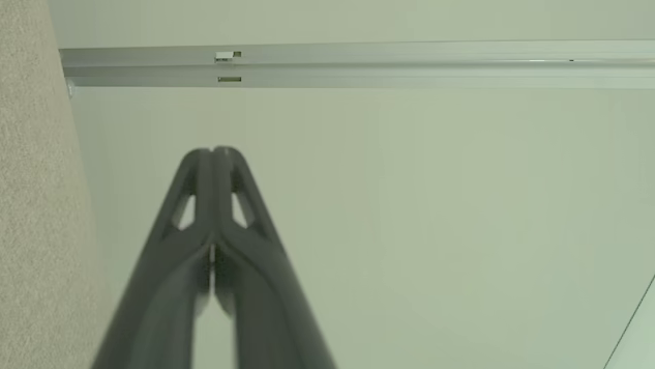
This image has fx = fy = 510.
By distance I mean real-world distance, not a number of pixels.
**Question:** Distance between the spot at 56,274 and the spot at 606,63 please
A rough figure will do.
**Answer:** I'd say 73 centimeters.

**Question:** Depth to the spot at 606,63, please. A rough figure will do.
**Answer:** Its depth is about 75 centimeters.

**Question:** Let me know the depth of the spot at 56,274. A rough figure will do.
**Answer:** Its depth is about 35 centimeters.

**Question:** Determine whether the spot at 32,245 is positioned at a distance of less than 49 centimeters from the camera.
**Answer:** yes

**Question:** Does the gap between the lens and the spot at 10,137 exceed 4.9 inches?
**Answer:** yes

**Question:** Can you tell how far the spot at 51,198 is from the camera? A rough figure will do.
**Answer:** Roughly 33 centimeters from the viewpoint.

